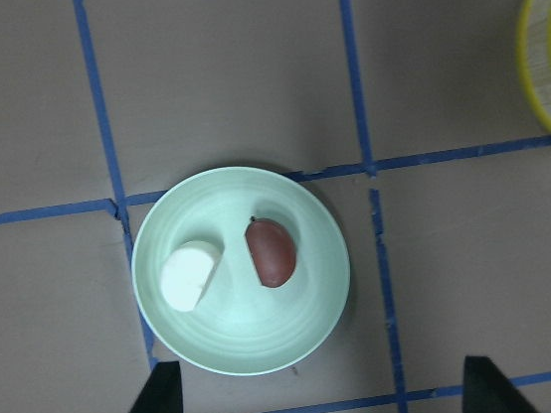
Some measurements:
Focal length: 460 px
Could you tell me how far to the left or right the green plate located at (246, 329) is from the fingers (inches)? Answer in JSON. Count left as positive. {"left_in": 2}
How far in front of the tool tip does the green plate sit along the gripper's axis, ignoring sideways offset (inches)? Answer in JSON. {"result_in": 11}
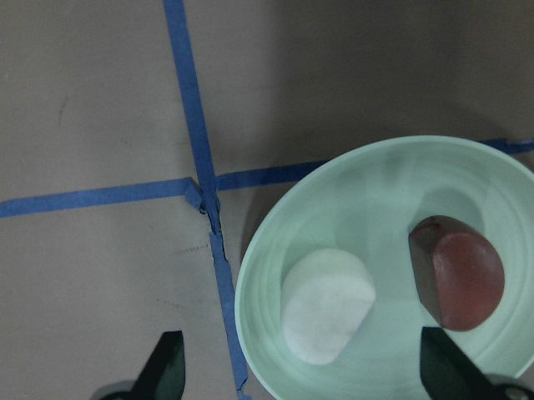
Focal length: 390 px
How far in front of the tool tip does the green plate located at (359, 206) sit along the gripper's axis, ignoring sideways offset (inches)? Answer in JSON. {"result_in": 3}
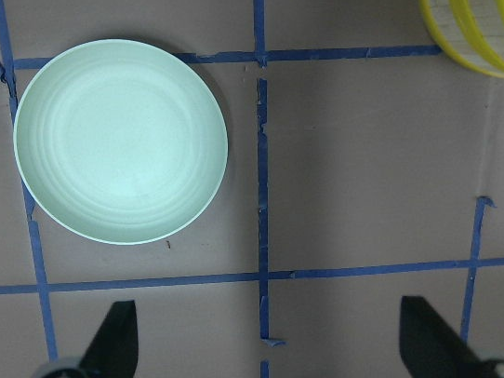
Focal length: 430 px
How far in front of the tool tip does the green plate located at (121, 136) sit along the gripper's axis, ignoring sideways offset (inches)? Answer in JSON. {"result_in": 11}
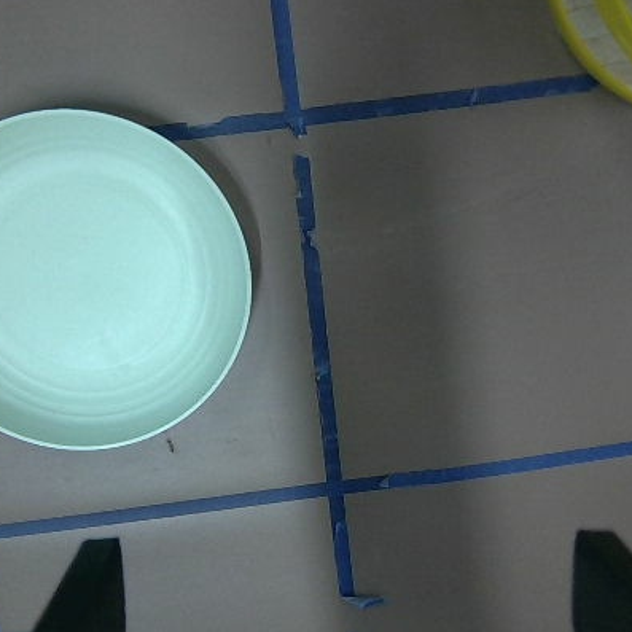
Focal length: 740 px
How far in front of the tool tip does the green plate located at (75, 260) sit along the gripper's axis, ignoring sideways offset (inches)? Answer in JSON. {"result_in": 11}
